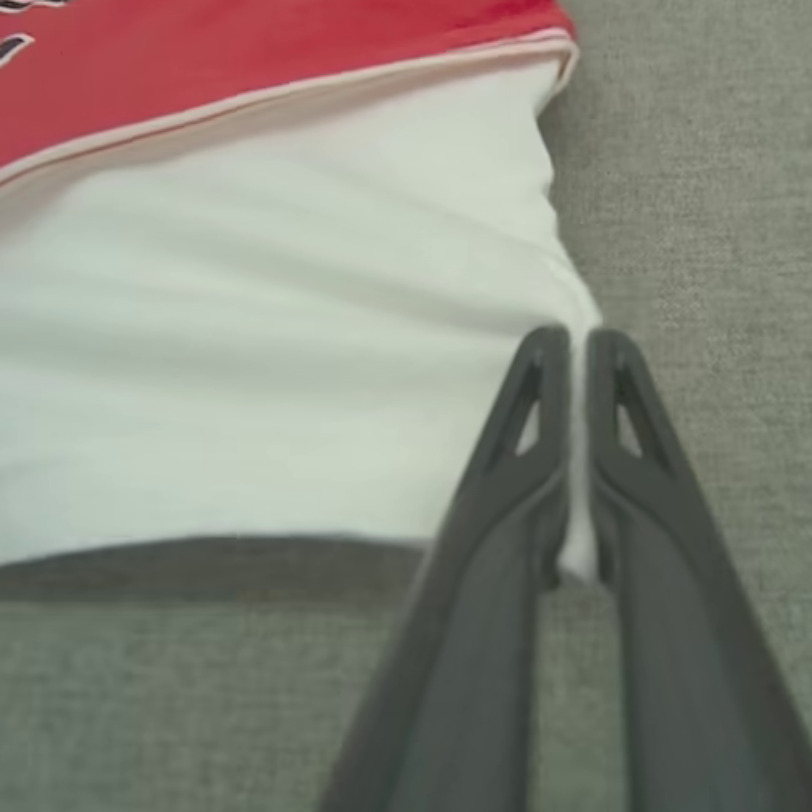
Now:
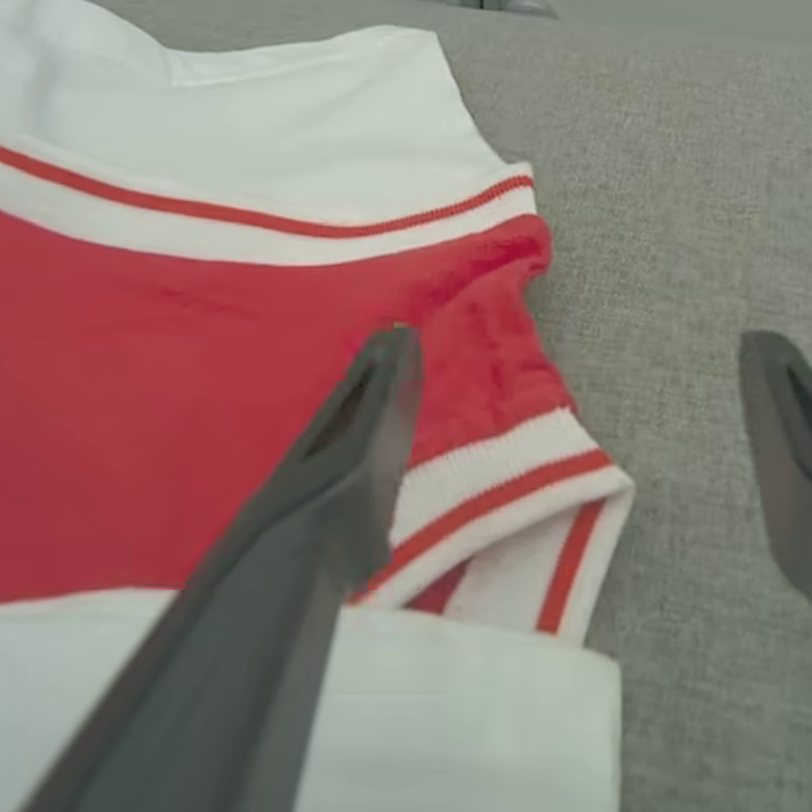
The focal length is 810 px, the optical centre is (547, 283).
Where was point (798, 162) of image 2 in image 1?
out of view
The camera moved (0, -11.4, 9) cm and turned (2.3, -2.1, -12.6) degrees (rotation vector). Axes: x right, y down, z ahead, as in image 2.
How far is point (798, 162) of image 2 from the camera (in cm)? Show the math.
In image 1: out of view, so can't triangulate
Depth: about 23.0 cm
